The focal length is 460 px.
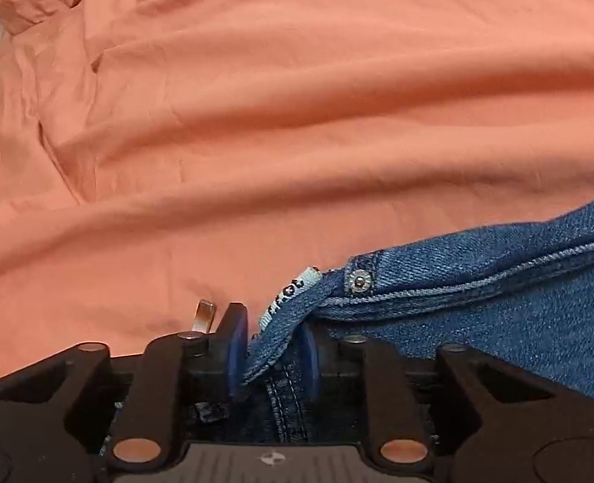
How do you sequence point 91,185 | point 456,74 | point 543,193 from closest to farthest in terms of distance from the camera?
point 543,193 → point 456,74 → point 91,185

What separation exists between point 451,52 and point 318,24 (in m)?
0.095

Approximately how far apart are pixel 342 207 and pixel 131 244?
0.117 metres

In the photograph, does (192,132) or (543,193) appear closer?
(543,193)

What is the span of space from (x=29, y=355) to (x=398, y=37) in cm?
28.3

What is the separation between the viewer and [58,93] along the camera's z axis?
1.197 feet

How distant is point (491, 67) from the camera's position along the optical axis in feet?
0.640

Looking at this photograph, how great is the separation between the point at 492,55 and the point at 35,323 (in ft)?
0.968

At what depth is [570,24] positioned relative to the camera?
18.9 centimetres

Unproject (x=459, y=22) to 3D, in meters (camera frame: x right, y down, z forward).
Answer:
(0.092, -0.118, 0.216)

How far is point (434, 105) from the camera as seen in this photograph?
0.205 metres

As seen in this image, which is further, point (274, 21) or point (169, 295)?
point (274, 21)

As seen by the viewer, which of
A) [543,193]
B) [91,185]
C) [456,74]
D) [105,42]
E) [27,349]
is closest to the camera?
[543,193]

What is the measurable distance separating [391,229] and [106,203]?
0.522 ft

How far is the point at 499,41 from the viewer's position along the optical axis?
7.74 inches

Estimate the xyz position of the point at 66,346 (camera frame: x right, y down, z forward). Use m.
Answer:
(-0.127, 0.061, 0.224)

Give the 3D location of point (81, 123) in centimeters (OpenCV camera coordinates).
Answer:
(-16.9, -9.1, 31.9)

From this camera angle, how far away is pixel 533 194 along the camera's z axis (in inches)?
6.83

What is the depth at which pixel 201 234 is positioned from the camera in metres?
0.223

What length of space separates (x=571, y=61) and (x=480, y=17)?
0.059 meters

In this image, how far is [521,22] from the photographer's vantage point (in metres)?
0.201

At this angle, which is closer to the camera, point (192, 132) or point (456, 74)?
point (456, 74)

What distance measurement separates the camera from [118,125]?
0.918 ft
